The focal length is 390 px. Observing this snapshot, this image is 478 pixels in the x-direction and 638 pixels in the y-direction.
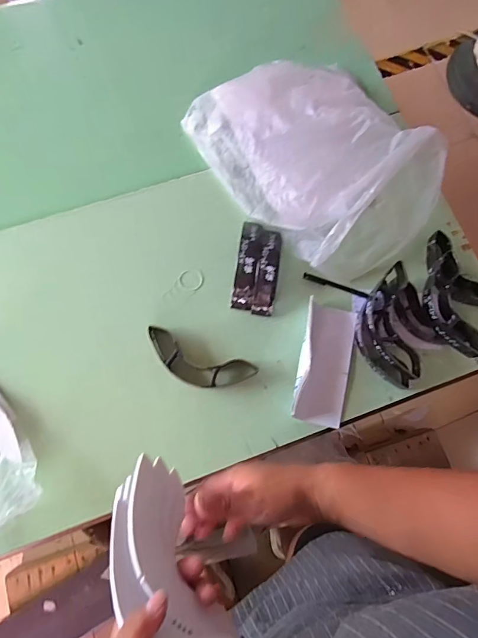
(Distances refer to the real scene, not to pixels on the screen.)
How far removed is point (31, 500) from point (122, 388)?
0.210 metres

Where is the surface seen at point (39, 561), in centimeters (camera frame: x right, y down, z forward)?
(-59.2, 71.8, 115.5)

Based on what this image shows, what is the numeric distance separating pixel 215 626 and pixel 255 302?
444mm

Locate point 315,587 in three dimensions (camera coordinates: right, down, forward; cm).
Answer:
(9.8, 34.6, 50.2)

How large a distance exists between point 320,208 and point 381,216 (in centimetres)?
13.8

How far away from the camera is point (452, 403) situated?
4.638 ft

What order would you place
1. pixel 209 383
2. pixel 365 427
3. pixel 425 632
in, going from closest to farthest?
1. pixel 425 632
2. pixel 209 383
3. pixel 365 427

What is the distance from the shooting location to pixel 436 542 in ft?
1.072

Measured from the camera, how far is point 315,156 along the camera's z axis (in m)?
0.666

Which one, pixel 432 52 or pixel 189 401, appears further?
pixel 432 52

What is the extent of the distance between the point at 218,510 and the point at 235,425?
1.019 ft

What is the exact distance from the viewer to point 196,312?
687 millimetres

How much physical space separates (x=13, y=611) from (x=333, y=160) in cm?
141.4

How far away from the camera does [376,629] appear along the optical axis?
0.222 meters

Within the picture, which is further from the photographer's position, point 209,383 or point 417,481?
point 209,383

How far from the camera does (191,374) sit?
2.087ft

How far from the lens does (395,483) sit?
341mm

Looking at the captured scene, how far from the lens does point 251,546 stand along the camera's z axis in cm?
77.1

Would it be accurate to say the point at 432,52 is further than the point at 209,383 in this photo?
Yes

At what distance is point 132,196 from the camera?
0.725 meters

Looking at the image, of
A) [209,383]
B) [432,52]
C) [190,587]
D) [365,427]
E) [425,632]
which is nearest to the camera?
[425,632]

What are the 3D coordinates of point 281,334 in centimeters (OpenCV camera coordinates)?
(7.3, 2.7, 67.5)

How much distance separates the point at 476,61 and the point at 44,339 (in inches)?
72.50
